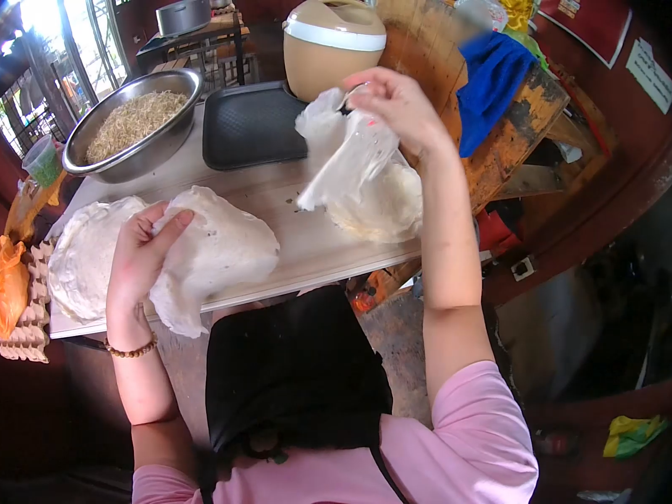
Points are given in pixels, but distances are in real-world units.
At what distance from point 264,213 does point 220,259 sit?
0.183m

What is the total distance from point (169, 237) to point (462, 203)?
0.315 metres

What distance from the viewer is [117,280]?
0.176m

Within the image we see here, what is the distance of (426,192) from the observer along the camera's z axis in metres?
0.291

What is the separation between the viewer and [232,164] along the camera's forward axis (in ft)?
1.532

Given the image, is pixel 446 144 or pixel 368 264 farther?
pixel 368 264

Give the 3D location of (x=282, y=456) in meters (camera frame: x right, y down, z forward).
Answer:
(-0.051, 0.212, 0.201)

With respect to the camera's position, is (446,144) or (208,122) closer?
(446,144)

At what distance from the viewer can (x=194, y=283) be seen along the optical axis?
27.3 centimetres

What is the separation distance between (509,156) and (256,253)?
391 mm

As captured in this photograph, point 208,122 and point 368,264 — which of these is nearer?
point 368,264

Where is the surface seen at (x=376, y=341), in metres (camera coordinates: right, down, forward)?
(0.183, 0.399, 1.099)

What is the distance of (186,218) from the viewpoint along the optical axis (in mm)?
224

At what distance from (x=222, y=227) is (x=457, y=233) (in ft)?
0.878

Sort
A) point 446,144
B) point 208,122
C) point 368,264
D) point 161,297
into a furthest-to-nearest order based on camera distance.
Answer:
point 208,122
point 368,264
point 446,144
point 161,297

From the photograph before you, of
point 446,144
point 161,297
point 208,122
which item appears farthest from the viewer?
point 208,122

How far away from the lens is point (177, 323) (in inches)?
9.19

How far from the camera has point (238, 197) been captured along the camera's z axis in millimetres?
454

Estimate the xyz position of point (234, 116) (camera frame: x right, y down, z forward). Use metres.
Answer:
(-0.248, -0.341, 0.545)

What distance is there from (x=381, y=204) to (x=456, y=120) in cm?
21.6

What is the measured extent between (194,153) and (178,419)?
0.507 meters

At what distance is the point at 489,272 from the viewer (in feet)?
3.642

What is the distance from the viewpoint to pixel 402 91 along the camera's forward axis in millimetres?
238
